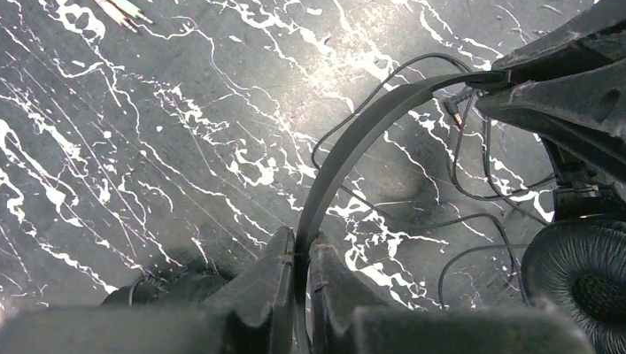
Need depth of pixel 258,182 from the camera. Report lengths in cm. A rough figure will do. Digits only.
34
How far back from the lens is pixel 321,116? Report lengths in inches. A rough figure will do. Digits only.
13
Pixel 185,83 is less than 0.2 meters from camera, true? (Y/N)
N
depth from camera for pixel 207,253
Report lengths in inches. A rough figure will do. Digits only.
14
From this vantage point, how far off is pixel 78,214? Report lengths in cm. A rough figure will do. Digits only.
35
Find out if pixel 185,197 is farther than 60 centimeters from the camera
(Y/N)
N
